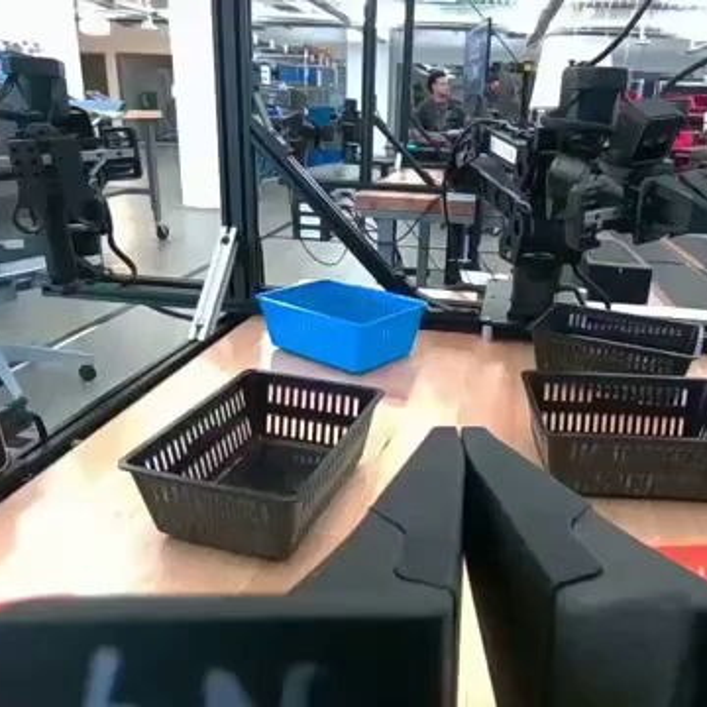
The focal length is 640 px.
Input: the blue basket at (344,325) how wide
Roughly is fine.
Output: 17 cm
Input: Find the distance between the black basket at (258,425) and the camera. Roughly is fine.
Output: 51 cm
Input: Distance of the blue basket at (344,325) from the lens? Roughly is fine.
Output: 63 cm
